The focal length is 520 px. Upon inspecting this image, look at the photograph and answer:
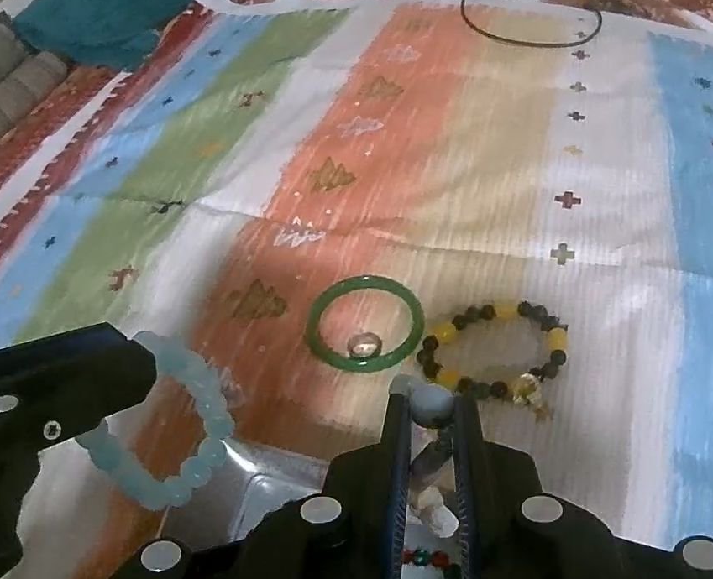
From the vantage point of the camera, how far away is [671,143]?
37.8 cm

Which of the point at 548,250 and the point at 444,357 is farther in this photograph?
the point at 548,250

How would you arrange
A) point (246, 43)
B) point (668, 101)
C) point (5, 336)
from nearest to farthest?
point (5, 336) → point (668, 101) → point (246, 43)

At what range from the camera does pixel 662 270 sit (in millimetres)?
301

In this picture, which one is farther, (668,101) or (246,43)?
(246,43)

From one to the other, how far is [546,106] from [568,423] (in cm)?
30.3

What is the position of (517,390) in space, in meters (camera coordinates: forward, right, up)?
(0.276, 0.089, -0.057)

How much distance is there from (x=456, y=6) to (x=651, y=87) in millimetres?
276

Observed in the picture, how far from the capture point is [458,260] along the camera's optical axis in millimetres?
345

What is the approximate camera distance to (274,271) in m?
0.363

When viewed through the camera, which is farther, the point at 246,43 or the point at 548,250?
the point at 246,43

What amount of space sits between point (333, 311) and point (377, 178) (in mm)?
130

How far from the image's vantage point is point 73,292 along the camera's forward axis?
39.7cm

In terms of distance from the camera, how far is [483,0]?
23.10 inches

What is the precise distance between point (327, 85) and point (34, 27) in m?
0.622

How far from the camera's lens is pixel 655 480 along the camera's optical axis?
22.6cm

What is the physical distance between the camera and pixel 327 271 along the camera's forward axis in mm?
357

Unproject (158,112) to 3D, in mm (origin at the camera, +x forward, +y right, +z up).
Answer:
(552, -239, 204)

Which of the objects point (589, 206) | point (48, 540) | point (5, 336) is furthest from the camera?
point (5, 336)

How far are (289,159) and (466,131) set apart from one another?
15.6 cm

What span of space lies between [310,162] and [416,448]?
1.140ft

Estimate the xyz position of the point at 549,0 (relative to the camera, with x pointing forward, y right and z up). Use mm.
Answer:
(574, 242, 388)

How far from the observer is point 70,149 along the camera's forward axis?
55.3cm
